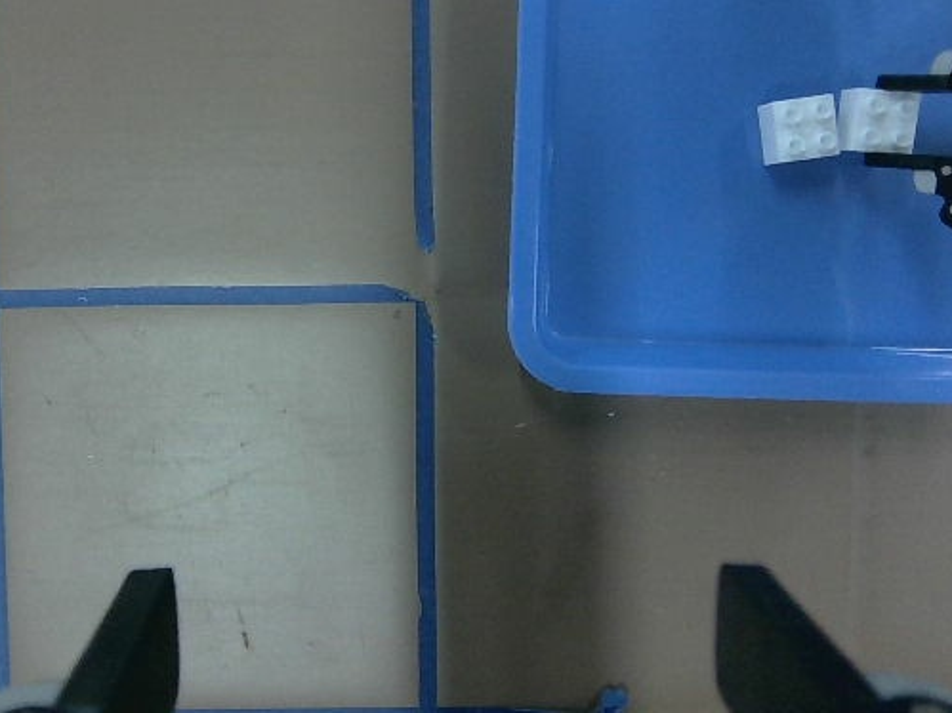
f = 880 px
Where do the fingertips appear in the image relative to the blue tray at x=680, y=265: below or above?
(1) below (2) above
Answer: 1
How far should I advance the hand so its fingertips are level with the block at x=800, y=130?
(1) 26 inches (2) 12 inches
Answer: 2
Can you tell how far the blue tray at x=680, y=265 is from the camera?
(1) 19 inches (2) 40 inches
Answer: 1
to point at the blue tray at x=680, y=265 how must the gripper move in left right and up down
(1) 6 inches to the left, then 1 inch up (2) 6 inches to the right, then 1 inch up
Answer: 2
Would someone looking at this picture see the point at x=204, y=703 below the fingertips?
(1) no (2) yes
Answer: 2
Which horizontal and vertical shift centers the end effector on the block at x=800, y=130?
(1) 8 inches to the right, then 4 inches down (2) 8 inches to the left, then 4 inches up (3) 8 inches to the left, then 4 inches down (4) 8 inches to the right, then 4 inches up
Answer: 4
